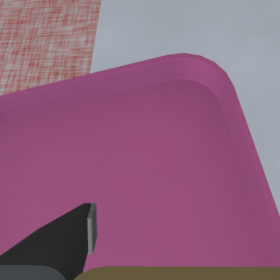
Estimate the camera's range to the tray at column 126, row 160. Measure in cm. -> 17.7 centimeters
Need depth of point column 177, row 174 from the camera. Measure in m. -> 0.170 meters
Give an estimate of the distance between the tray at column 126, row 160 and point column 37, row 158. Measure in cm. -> 6.2 centimeters
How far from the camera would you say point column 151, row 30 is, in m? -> 0.211 meters
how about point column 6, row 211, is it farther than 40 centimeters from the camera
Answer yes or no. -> no
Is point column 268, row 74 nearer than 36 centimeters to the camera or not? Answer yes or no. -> yes
